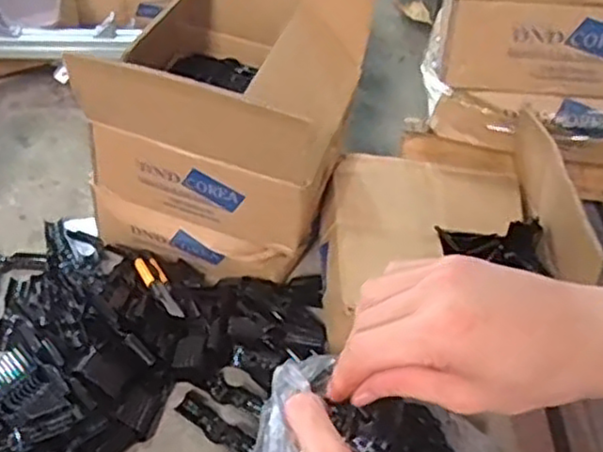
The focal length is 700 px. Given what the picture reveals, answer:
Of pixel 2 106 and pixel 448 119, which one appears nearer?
pixel 448 119

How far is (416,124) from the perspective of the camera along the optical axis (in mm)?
1111

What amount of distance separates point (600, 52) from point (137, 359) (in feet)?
2.33

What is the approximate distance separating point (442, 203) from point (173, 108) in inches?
17.38

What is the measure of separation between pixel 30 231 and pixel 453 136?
0.68 m

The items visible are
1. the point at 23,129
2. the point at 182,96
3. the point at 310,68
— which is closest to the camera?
the point at 182,96

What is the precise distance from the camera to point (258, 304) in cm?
100.2

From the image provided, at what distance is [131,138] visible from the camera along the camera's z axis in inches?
35.08

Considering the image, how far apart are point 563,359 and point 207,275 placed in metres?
0.76

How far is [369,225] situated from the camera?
1012mm

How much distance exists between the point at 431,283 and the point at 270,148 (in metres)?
0.47

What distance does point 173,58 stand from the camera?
108.5 cm

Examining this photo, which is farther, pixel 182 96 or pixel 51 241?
pixel 51 241

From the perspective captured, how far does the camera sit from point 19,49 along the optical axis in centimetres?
124.9

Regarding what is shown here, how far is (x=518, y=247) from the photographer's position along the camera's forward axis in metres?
1.00

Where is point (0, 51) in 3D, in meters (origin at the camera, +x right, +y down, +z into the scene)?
(-0.561, -0.327, 1.246)

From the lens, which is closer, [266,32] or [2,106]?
[266,32]

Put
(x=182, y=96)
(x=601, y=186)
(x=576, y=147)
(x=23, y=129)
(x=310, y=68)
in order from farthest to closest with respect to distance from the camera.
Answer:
(x=23, y=129) → (x=601, y=186) → (x=576, y=147) → (x=310, y=68) → (x=182, y=96)

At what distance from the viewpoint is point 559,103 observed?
100.2 centimetres

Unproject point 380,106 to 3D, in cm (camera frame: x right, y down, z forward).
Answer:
(15.6, -24.2, 144.7)

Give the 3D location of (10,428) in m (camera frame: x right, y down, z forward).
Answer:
(-0.360, 0.251, 0.830)

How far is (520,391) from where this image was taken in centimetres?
35.3

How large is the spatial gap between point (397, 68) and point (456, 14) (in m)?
0.65
